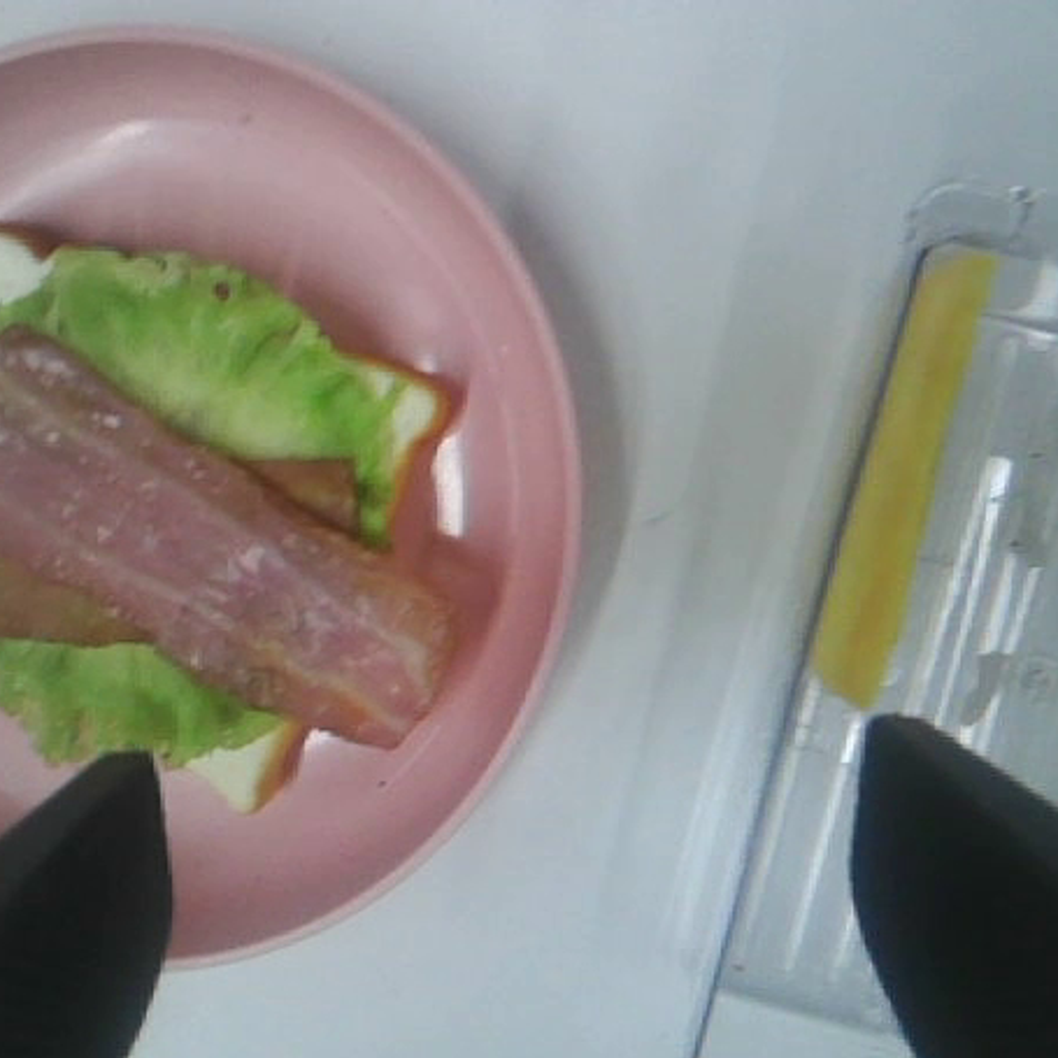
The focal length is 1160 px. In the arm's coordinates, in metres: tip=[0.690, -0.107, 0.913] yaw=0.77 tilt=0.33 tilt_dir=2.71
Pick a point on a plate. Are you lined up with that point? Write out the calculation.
Plate: at (145, 138)
Where the gripper would land: (549, 624)
Offset right in the image: about -0.096 m
Offset up in the image: about 0.110 m
Image right, in the arm's axes = (cos(yaw), sin(yaw)) = (cos(0.77), sin(0.77)) = (0.718, 0.696)
Image up, in the arm's axes = (-sin(yaw), cos(yaw)) = (-0.696, 0.718)
Move = offset right * image right + offset up * image up = -0.096 * (0.718, 0.696) + 0.110 * (-0.696, 0.718) = (-0.145, 0.012) m
New position = tip + move = (0.690, -0.107) + (-0.145, 0.012) = (0.545, -0.095) m
Length of the move = sqrt((-0.145)^2 + 0.012^2) = 0.145 m
Lined up (within 0.02 m)? 0.145 >= 0.02, so no
